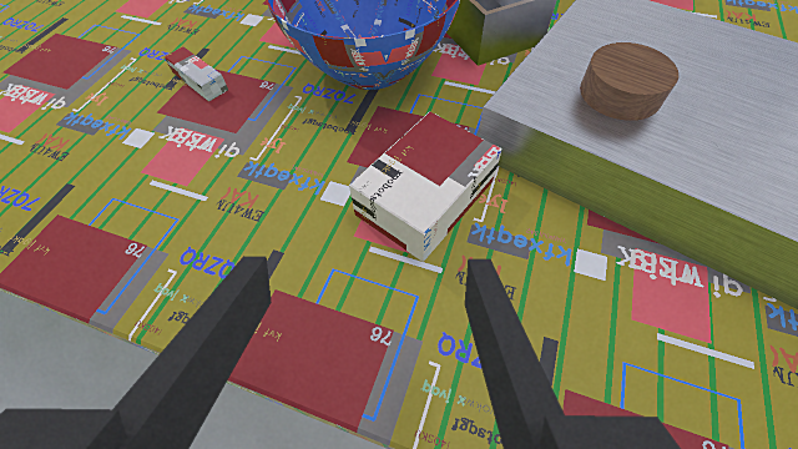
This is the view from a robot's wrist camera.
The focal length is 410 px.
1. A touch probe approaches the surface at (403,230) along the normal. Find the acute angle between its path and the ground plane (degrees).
0
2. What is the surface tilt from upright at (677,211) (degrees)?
0
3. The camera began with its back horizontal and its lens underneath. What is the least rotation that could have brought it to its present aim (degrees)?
33
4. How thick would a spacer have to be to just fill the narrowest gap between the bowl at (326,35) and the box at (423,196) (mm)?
39
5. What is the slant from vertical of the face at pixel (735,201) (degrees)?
90
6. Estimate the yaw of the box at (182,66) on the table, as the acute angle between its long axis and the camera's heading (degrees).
45
